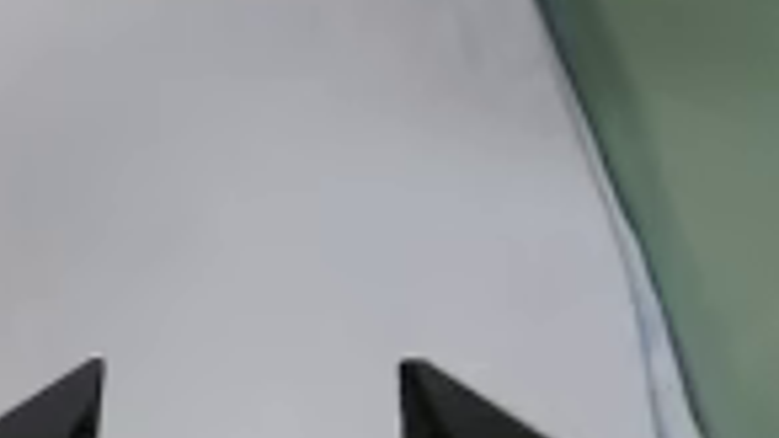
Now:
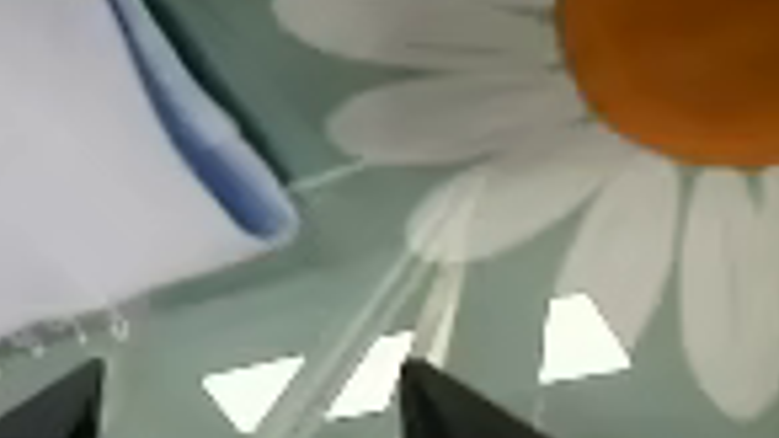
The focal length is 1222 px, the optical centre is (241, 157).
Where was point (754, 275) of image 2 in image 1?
out of view
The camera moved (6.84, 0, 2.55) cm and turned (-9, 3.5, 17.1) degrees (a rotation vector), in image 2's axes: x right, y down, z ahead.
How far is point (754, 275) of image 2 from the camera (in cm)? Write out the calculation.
Match in image 1: out of view, so can't triangulate
Depth ~ 17.8 cm
